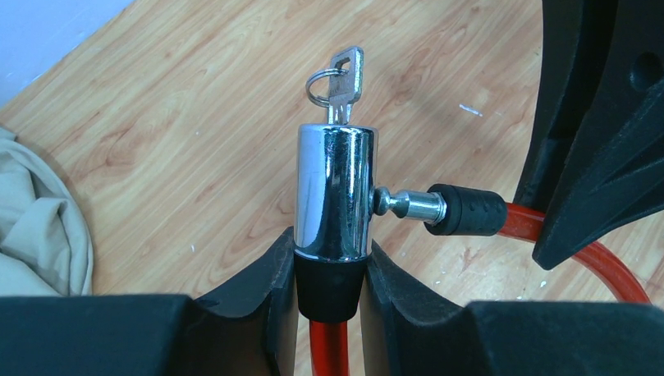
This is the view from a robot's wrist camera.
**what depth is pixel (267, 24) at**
430 millimeters.

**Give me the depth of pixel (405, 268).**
335 millimeters.

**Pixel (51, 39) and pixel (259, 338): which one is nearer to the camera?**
Pixel (259, 338).

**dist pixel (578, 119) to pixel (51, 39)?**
521 millimeters.

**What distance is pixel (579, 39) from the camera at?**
107 millimeters.

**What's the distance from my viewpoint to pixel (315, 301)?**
109 millimeters.

